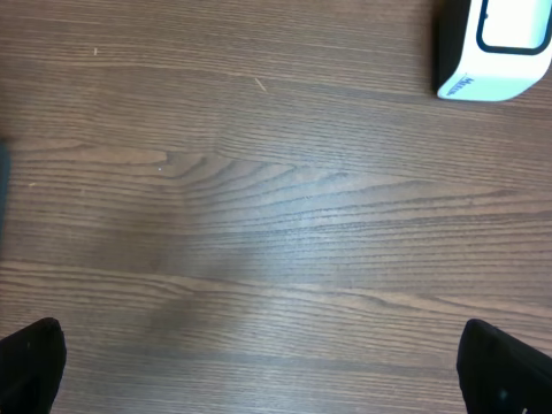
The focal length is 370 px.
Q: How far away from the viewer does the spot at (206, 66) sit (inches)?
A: Approximately 15.4 in.
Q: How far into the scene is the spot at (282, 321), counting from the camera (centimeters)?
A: Approximately 37.8 cm.
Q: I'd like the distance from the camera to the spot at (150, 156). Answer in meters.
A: Approximately 0.376 m.
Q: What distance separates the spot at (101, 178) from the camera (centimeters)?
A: Approximately 36.8 cm.
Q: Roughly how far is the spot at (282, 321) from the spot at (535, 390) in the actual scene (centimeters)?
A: Approximately 32.2 cm.
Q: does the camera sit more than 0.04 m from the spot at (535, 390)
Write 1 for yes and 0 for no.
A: 1
